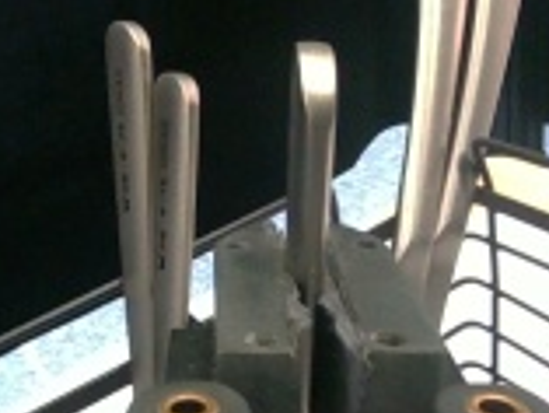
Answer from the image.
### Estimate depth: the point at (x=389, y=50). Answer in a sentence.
The depth of the point at (x=389, y=50) is 140.7 cm.

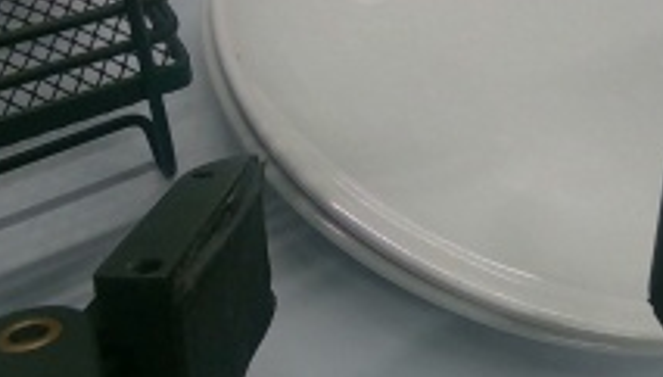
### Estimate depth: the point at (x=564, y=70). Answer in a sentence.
The depth of the point at (x=564, y=70) is 20.0 cm.

